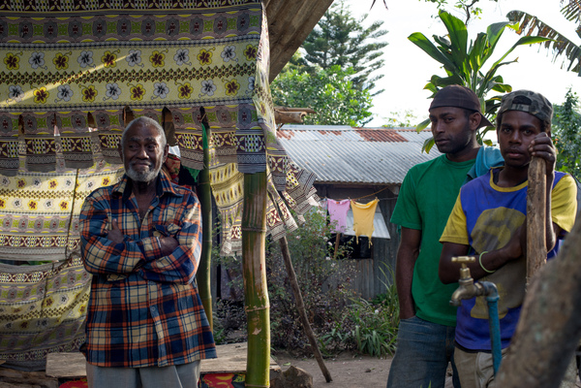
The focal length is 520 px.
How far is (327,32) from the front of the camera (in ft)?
87.6

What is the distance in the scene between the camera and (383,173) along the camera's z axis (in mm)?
11938

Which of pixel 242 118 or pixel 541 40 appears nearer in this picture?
pixel 242 118

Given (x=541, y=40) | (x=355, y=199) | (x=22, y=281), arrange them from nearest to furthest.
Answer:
1. (x=22, y=281)
2. (x=541, y=40)
3. (x=355, y=199)

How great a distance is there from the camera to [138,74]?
347 centimetres

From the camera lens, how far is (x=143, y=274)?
2.59 meters

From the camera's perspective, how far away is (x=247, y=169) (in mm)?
3240

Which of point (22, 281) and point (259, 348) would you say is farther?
point (22, 281)

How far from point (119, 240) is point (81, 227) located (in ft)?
0.76

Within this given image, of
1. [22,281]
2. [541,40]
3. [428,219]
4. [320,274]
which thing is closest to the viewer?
[428,219]

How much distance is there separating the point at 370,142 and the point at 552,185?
508 inches

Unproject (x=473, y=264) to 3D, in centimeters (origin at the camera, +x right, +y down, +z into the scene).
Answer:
(74, 28, 212)

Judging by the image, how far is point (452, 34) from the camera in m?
6.41

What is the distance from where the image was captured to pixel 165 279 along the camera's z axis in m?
2.60

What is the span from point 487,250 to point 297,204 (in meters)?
2.50

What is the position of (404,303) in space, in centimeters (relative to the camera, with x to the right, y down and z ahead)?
(57, 55, 265)

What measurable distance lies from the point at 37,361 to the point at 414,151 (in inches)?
423

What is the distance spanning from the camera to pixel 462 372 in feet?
7.21

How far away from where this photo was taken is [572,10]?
11.3 m

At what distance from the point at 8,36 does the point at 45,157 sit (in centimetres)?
83

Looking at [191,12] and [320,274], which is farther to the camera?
[320,274]

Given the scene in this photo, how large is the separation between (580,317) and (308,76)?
22.4m

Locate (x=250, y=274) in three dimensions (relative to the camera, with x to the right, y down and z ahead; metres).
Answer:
(-0.25, 0.50, 3.31)
